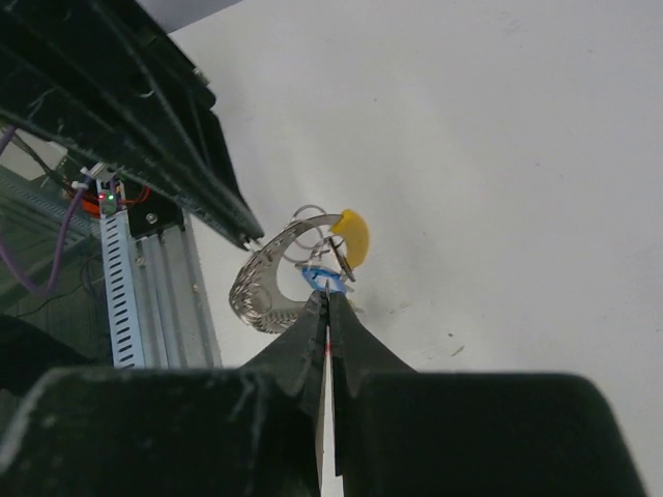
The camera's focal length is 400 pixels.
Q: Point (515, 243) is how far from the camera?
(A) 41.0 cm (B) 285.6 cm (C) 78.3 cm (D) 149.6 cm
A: A
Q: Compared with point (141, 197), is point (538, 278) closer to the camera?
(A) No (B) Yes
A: B
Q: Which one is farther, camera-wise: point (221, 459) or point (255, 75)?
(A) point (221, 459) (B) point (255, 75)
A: B
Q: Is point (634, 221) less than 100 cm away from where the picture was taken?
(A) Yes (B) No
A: A
